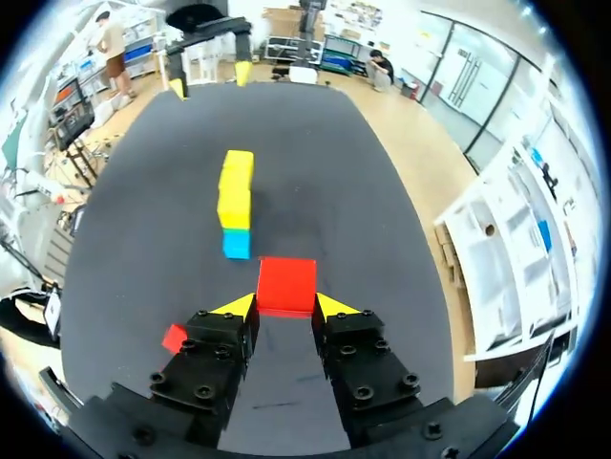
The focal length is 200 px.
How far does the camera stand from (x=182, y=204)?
0.946 ft

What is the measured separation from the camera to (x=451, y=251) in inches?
46.79

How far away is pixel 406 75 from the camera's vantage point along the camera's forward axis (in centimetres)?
318.1

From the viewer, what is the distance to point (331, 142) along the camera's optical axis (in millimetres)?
417

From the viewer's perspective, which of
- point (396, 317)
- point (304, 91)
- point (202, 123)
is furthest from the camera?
point (304, 91)

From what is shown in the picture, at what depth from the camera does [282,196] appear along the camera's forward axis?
32.0cm

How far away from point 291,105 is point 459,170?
8.857 ft

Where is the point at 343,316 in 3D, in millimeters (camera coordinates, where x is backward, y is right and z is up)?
(-78, 22, -40)

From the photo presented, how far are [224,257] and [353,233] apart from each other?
193 millimetres

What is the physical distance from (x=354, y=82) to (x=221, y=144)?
3529 mm

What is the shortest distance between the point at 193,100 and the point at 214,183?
0.364m

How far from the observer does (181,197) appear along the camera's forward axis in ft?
0.966

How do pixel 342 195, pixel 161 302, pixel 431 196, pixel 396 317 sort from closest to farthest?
pixel 161 302 < pixel 396 317 < pixel 342 195 < pixel 431 196

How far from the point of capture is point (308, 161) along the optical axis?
37.3 centimetres

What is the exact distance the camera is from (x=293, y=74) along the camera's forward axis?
1899mm

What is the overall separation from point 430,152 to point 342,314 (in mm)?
2675

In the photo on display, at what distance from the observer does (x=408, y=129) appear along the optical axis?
214.6cm

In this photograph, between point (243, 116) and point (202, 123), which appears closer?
point (202, 123)

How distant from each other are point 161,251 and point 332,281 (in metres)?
0.245

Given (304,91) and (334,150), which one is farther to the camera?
(304,91)

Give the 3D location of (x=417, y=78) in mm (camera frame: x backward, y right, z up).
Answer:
(-3031, 2838, 3266)

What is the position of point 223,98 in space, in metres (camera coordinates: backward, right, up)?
(-0.477, -0.198, 0.359)
